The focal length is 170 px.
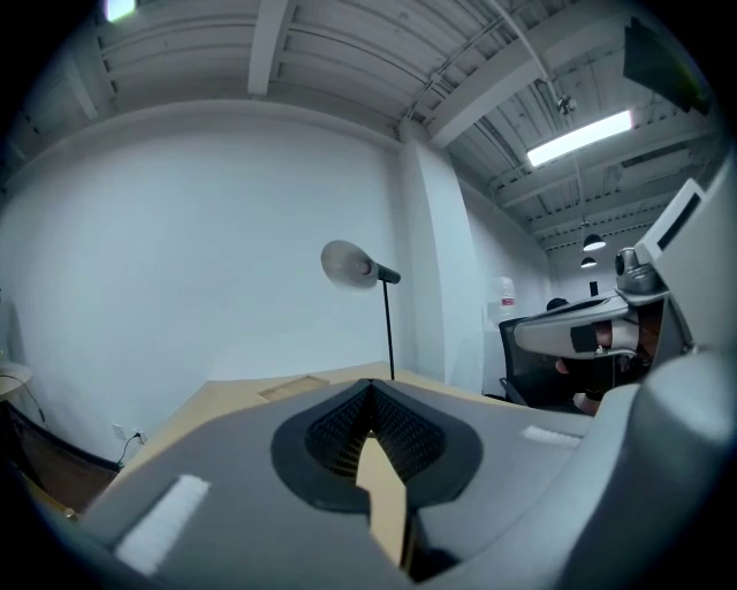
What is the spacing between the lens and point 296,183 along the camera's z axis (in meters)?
0.977

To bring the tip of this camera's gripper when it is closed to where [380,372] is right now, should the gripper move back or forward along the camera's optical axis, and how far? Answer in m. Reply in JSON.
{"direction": "forward", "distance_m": 0.741}

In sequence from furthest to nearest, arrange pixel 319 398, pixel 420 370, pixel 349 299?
pixel 420 370
pixel 349 299
pixel 319 398

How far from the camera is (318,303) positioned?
950mm

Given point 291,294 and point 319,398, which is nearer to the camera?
point 319,398

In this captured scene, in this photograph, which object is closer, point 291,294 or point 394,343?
point 291,294

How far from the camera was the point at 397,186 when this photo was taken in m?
1.371

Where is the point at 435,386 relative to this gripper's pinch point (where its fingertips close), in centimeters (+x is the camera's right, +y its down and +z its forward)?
(26.5, 32.9, 52.3)

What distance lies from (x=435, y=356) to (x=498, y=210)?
2739 millimetres

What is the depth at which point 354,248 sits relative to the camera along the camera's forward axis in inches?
14.55

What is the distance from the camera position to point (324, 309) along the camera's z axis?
959 millimetres

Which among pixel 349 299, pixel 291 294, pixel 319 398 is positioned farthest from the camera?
pixel 349 299

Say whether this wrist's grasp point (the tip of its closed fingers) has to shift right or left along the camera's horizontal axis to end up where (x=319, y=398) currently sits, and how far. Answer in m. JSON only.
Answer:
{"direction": "left", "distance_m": 0.034}

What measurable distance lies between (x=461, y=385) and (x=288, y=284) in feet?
4.295

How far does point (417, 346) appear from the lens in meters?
1.212

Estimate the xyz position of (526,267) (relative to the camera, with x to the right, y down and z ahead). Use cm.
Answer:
(315.6, -50.3, 274.8)

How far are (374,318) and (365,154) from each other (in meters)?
1.370

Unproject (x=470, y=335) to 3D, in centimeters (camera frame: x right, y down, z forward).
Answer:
(75.0, 31.7, 115.8)

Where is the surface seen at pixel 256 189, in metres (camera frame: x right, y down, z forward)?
(-0.686, -0.633, 0.859)

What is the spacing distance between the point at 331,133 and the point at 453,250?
1.402m

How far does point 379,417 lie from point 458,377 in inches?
49.39

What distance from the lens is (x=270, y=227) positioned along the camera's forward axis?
2.889 feet

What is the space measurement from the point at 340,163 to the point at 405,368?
5.279ft

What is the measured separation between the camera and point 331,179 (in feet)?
3.587

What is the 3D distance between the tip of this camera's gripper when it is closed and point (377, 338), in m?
1.001

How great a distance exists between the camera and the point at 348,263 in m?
0.385

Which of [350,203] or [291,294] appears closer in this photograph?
[291,294]
